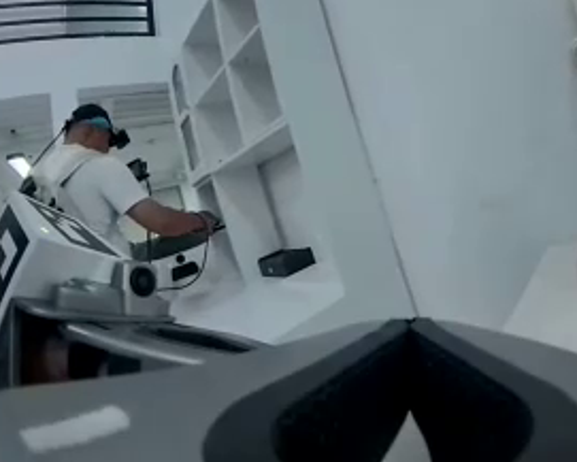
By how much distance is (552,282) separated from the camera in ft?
1.47

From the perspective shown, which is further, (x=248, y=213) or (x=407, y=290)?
(x=248, y=213)

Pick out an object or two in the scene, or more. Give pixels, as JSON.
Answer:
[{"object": "person", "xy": [101, 184]}]

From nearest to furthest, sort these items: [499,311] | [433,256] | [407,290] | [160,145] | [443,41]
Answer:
1. [443,41]
2. [499,311]
3. [433,256]
4. [407,290]
5. [160,145]

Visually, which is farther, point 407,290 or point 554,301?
point 407,290

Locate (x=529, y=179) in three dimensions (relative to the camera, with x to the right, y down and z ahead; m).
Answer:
(0.531, -0.097, 0.578)

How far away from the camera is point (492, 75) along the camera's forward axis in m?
0.56

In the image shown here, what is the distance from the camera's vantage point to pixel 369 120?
0.94m

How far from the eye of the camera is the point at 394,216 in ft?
3.21

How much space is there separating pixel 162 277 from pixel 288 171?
1061mm

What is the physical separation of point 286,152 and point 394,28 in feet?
2.36

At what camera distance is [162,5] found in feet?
8.60

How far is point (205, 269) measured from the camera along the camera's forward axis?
2066mm

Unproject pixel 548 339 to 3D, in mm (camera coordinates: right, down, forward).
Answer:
(332, 171, 344)

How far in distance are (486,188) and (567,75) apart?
0.34 m

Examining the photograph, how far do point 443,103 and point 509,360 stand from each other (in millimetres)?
794

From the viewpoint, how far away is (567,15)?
1.224 ft

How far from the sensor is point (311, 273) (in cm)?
126.4
